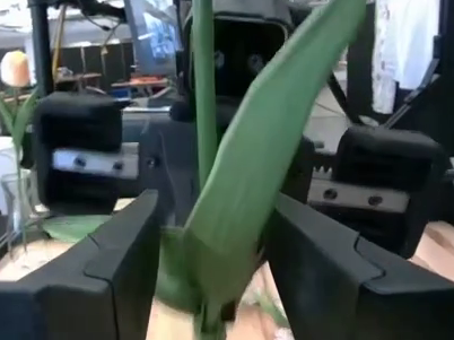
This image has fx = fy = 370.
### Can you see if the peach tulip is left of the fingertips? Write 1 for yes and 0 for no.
1

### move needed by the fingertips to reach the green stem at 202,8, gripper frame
left by 4mm / up by 55mm / forward by 3mm

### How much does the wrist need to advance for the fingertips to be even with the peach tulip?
353mm

